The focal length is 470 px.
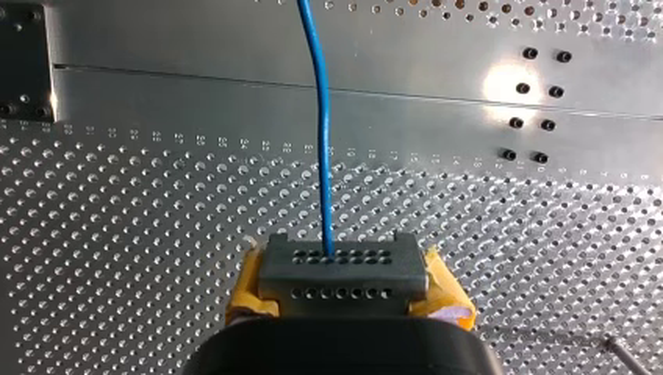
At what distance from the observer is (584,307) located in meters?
0.492

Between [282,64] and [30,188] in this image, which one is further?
[30,188]

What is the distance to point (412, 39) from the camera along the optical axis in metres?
0.409

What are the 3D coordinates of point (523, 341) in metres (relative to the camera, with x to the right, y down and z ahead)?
(0.202, 0.150, 0.504)

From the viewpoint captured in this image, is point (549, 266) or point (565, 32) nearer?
point (565, 32)

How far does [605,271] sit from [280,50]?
1.267 ft

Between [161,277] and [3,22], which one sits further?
[161,277]

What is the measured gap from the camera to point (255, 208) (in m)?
0.456

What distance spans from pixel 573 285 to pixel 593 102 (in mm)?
184

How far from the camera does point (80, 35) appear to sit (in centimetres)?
40.7

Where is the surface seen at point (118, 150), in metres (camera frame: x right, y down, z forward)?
(-0.200, -0.046, 0.439)

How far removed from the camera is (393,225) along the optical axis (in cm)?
46.3

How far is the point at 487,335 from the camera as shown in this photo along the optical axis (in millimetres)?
502

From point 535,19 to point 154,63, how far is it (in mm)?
332

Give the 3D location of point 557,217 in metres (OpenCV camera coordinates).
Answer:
(0.218, 0.017, 0.461)

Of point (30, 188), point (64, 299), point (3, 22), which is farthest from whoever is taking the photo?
point (64, 299)

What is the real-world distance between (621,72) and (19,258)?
596 mm

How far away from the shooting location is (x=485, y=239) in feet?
1.533

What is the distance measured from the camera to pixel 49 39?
40.7cm

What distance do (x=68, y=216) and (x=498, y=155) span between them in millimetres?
415

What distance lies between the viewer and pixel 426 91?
423 millimetres

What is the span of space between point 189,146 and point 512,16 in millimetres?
307

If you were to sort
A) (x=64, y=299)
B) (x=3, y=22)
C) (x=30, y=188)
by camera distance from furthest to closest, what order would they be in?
(x=64, y=299) > (x=30, y=188) > (x=3, y=22)
